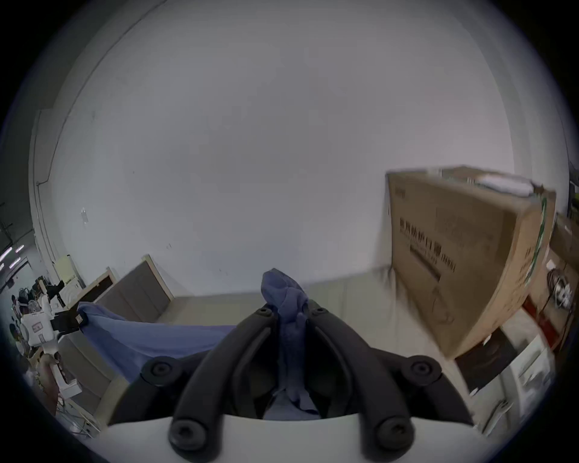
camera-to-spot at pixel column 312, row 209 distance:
75.5 centimetres
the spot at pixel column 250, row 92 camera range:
57.8 centimetres
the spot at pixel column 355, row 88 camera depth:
53.3 centimetres
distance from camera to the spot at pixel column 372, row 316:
56.7 centimetres
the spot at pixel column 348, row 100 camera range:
56.1 centimetres
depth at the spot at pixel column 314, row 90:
56.0 centimetres
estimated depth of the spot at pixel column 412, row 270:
56.5 centimetres
